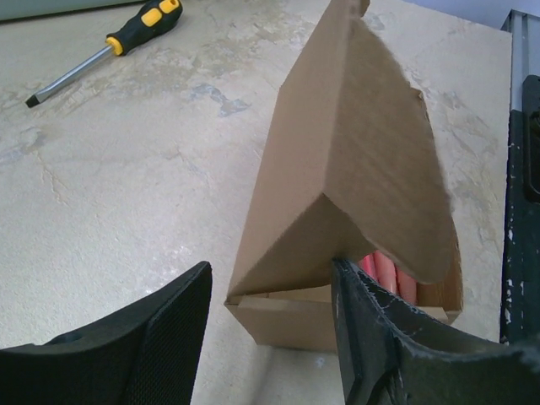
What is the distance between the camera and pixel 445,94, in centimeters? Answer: 37.3 cm.
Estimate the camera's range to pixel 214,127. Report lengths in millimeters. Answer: 313 mm.
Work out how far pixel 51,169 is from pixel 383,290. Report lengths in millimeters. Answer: 258 mm.
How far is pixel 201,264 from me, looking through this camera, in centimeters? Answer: 14.6 cm.
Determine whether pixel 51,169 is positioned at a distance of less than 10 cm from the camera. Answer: Nope.
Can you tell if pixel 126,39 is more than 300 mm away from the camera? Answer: Yep.
